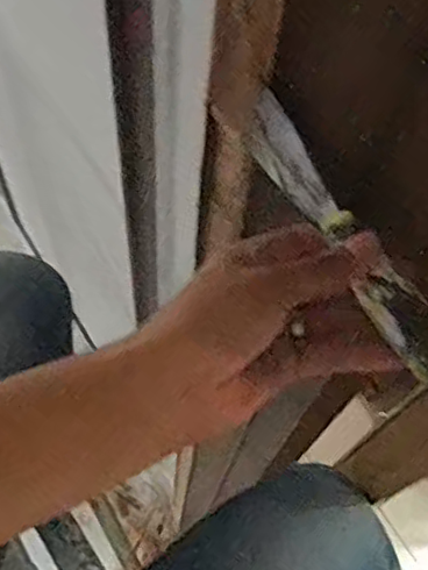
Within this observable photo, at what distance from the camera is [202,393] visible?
304 millimetres

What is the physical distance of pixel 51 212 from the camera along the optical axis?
2.379 meters

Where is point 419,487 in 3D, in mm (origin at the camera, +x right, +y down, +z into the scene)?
(708, 701, 2331)

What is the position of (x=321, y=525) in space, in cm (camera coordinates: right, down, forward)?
(7.9, 17.6, 50.0)

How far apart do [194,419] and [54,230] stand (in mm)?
2182

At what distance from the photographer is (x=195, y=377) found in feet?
0.993

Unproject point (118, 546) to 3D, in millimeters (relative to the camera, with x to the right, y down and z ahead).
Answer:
(-105, 287, 768)

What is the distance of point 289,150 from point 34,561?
2.021ft

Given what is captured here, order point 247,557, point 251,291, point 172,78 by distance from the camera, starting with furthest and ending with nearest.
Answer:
point 172,78
point 247,557
point 251,291

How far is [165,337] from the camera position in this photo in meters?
0.304

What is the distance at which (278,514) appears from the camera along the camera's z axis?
50.9 cm

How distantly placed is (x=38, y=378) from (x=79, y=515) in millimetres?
518

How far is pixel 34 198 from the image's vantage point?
2.326 meters

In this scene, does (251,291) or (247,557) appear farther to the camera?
(247,557)

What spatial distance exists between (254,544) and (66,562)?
35.3 cm

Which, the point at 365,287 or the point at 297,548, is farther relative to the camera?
the point at 297,548

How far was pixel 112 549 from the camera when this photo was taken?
76.6cm

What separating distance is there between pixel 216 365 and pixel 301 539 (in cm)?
24.3

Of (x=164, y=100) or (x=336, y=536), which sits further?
(x=164, y=100)

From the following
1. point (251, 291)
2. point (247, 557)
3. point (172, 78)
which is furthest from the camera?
point (172, 78)

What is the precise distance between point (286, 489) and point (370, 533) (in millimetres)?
71

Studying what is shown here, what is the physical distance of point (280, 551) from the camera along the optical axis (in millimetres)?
485

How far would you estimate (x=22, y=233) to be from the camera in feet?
7.865
